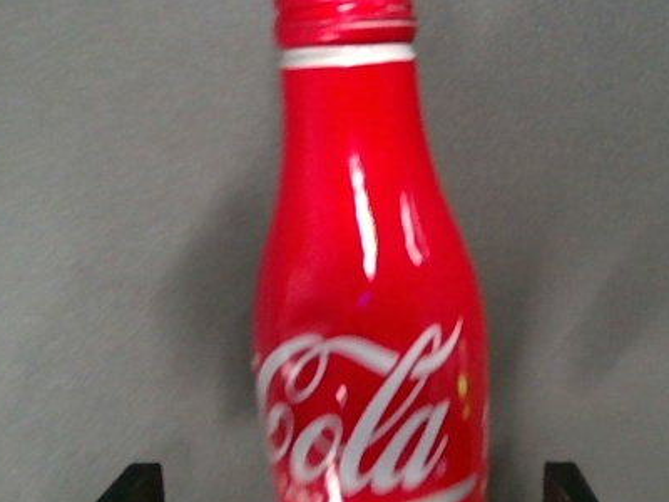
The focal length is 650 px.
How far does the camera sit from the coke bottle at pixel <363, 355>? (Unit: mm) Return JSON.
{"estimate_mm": 109}
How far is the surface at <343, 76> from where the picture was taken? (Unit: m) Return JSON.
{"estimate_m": 0.109}
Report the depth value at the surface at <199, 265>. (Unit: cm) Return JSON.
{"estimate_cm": 16.0}
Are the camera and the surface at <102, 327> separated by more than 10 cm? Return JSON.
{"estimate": true}
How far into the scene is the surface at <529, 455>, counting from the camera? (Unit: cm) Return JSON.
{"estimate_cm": 17.6}
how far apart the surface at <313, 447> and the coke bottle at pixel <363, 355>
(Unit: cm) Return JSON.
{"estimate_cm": 2.0}
